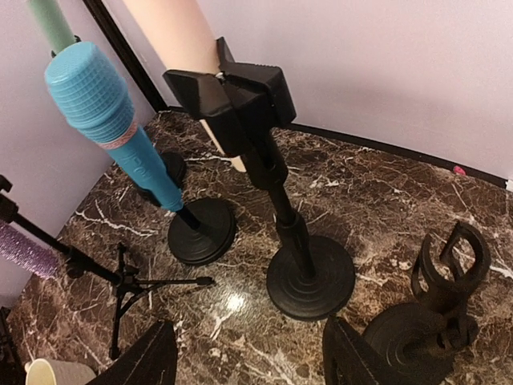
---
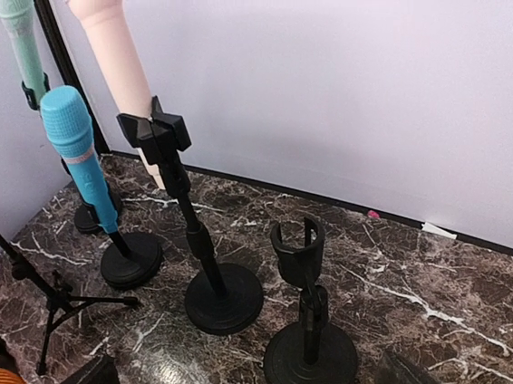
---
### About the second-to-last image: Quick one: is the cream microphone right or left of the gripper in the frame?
left

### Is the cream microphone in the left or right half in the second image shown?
left

